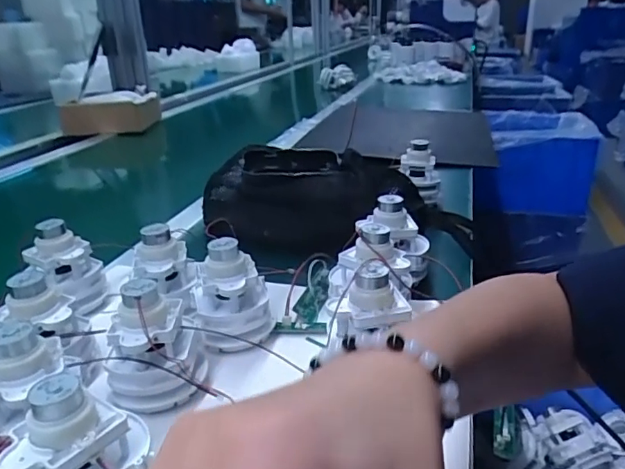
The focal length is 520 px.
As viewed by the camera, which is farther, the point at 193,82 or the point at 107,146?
the point at 193,82

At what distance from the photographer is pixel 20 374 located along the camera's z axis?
0.981 feet

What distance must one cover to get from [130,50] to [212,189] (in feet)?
2.923

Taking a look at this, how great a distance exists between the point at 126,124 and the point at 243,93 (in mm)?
1256

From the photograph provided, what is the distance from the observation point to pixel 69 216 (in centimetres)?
137.5

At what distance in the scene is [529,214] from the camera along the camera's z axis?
2.002 meters

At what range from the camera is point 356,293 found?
1.170 feet

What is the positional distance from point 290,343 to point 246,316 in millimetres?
49

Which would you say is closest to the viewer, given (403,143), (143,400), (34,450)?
(34,450)

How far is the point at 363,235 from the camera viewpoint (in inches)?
16.74

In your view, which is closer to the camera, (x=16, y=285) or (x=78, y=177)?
(x=16, y=285)

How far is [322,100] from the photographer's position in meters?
1.803

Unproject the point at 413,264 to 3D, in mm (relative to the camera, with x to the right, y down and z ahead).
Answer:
(95, 28, 485)

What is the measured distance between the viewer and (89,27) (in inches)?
87.42

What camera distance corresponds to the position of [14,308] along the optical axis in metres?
0.360

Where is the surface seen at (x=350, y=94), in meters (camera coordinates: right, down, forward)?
(0.140, -0.514, 1.892)

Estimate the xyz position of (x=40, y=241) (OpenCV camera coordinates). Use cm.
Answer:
(-24.0, 0.6, 45.8)

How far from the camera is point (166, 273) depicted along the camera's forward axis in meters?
0.429

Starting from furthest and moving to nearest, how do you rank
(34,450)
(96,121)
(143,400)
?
(96,121) → (143,400) → (34,450)

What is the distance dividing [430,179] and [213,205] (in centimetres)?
29.4

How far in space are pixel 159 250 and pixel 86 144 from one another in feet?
2.805

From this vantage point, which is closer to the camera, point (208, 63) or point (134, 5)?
point (134, 5)

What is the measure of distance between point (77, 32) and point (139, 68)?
1.076 meters
